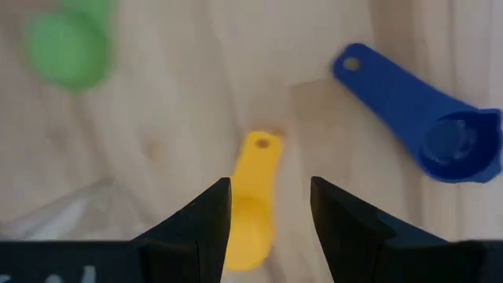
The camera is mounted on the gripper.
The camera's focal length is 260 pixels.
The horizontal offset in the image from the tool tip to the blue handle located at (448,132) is 13 cm to the right.
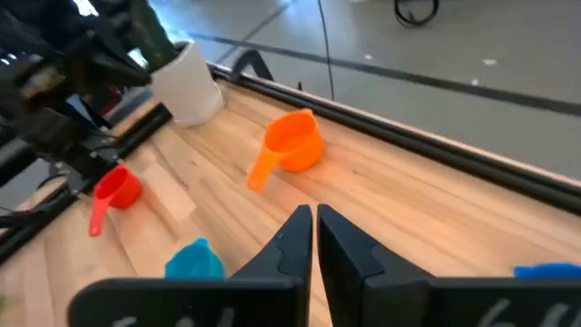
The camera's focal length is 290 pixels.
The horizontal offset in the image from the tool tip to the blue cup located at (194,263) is 14 cm to the left.
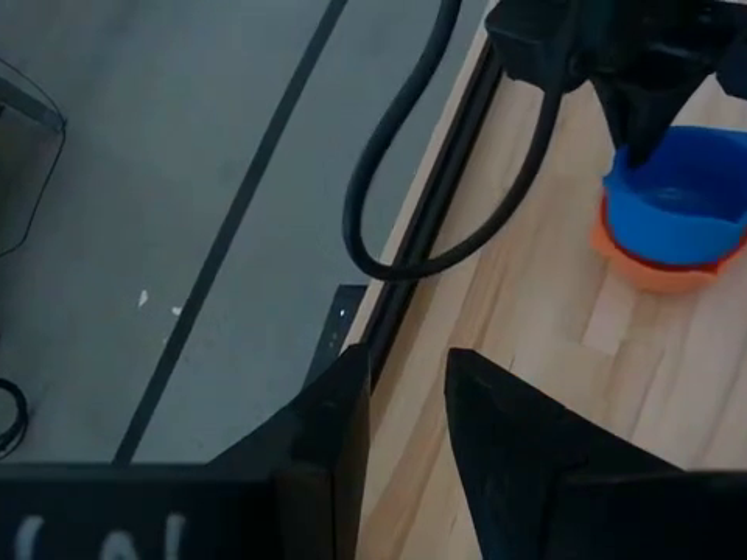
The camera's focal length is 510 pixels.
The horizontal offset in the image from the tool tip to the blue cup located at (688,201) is 19 cm to the right.
